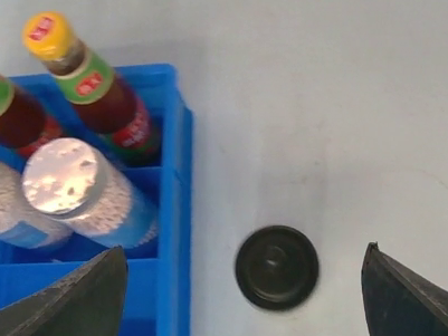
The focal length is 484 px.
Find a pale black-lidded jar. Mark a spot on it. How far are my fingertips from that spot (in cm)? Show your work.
Where the fingertips would meet: at (242, 262), depth: about 14.9 cm
Pale black-lidded jar: at (275, 266), depth: about 34.1 cm
Ahead = object depth - fingertip depth = 34.1 - 14.9 = 19.2 cm
Right of the fingertips: about 2.1 cm
Down from the fingertips: about 2.4 cm
Total distance = sqrt(ahead^2 + right^2 + down^2) = sqrt(19.2^2 + 2.1^2 + 2.4^2) = 19.5 cm
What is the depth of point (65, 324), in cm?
9.8
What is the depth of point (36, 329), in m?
0.086
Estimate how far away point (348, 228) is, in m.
0.455
